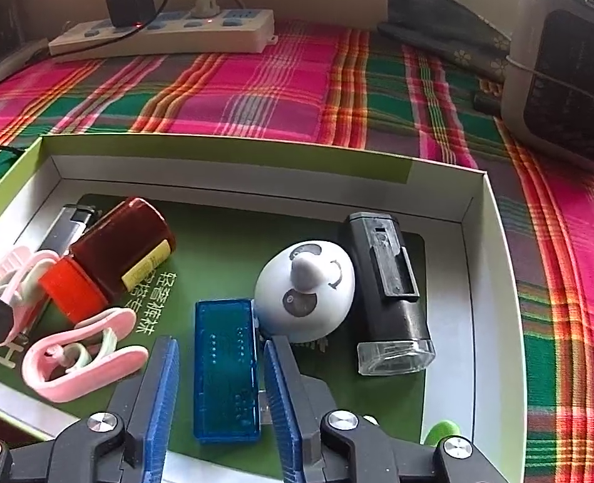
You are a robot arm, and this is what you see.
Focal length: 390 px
* **the spot at column 121, row 125 camera distance (cm):** 25
* **closest between the spot at column 268, row 90 and the spot at column 530, row 89:** spot at column 530, row 89
* **which nearer the spot at column 368, row 272 vs the spot at column 226, row 250:** spot at column 368, row 272
* **estimated depth of the spot at column 368, row 250 (cm):** 15
